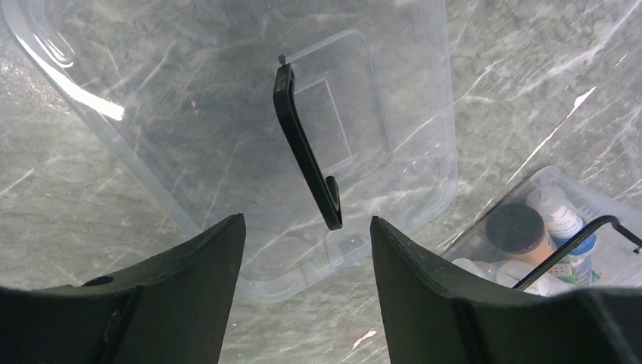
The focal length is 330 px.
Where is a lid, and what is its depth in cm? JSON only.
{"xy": [515, 230], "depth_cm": 27.9}
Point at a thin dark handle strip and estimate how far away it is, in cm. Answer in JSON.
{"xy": [603, 220], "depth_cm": 21.0}
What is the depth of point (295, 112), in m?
0.128
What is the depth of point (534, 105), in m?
0.247
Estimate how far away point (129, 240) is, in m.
0.189
